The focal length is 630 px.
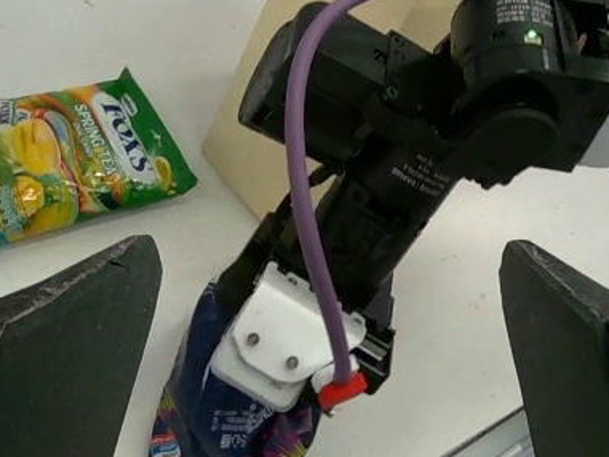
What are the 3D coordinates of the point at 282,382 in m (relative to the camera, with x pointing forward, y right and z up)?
(0.286, -0.009, -0.068)

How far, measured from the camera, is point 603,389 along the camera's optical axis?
8.7cm

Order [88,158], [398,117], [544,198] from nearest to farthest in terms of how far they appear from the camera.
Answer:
1. [398,117]
2. [88,158]
3. [544,198]

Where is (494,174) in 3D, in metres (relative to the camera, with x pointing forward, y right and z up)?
(0.274, 0.085, 0.024)

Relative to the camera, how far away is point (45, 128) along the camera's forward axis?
1.666 feet

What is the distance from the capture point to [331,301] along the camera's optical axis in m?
0.250

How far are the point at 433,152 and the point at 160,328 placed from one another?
299 millimetres

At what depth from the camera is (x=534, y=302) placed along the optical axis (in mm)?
120

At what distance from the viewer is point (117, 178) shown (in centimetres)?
51.7

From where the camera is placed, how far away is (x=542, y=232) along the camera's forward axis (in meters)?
0.710

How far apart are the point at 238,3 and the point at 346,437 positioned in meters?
0.484

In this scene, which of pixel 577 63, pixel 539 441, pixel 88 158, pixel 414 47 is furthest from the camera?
pixel 88 158

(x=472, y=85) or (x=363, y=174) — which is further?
(x=363, y=174)

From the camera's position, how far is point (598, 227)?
751 mm

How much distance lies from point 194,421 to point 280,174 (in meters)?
0.229

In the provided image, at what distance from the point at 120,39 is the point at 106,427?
0.564 meters

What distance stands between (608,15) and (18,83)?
485 mm

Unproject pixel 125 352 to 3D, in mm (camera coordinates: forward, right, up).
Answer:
(136, -37, -26)

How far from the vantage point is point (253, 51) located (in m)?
0.493

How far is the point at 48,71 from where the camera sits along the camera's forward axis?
576 mm

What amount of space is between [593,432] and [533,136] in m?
0.181

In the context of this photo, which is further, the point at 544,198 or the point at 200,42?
the point at 544,198
